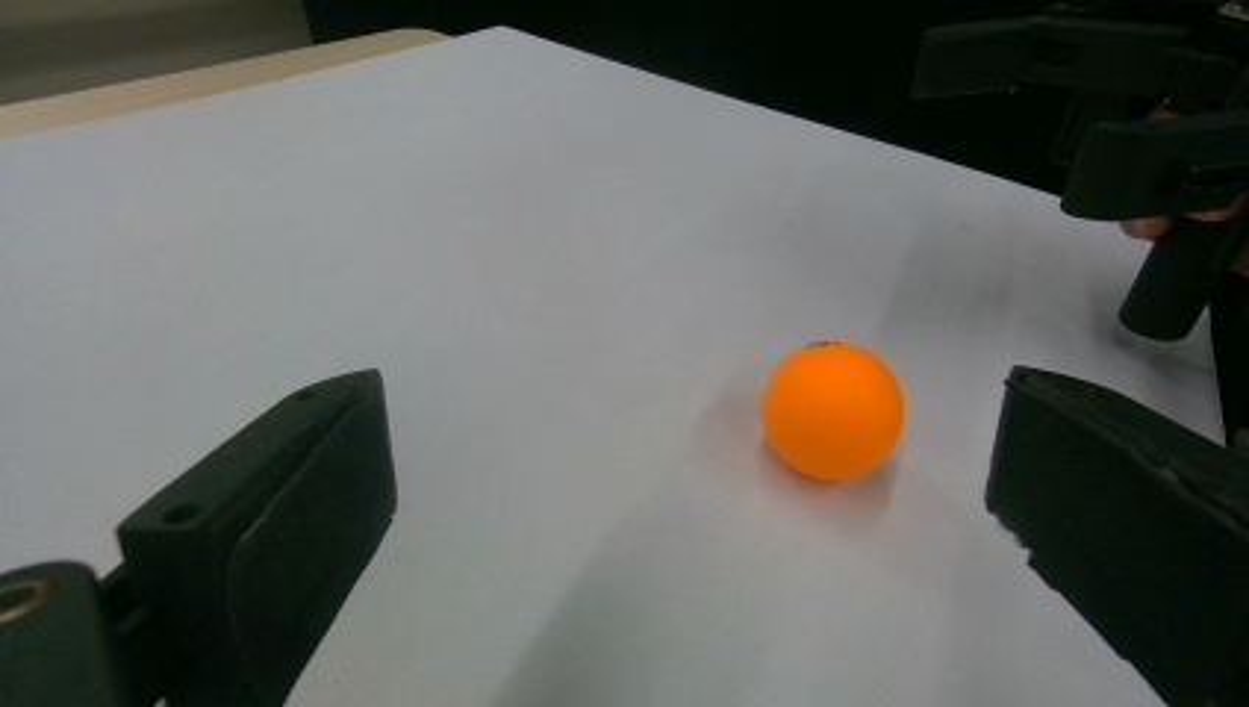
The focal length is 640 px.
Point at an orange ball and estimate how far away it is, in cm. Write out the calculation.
Position in the image: (829, 405)
Edge pixels: (761, 410), (902, 410)
Size in the image = 902 - 761 = 141 px
Actual size ≈ 3.8 cm
Depth = focal length × actual size / size in the image = 640 × 3.8 / 141 = 17.2 cm
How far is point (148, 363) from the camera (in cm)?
20.1
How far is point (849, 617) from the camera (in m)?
0.162
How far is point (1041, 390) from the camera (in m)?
0.076
